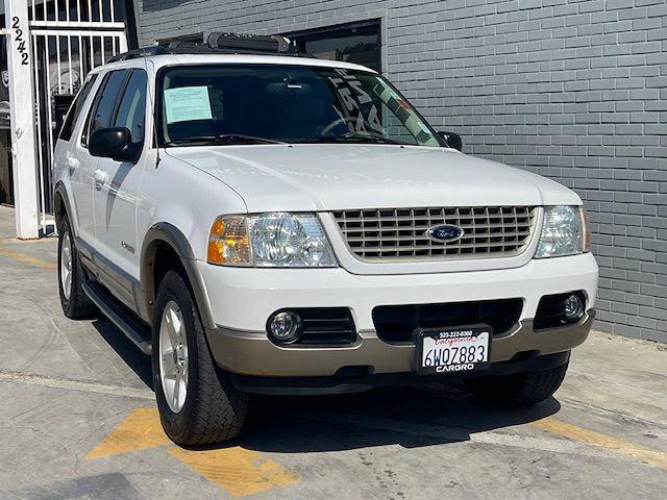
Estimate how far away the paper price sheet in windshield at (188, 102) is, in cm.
525.8
